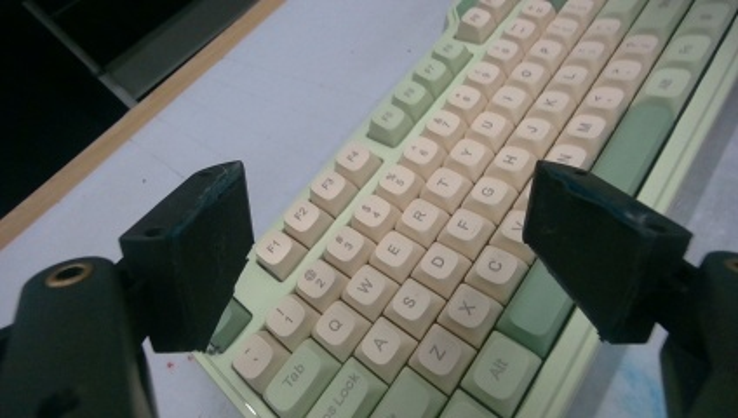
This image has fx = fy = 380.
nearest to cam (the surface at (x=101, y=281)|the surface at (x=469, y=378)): surface at (x=101, y=281)
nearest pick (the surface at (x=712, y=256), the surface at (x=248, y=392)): surface at (x=712, y=256)
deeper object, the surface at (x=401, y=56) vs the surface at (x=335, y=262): surface at (x=401, y=56)
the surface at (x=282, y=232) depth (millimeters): 175
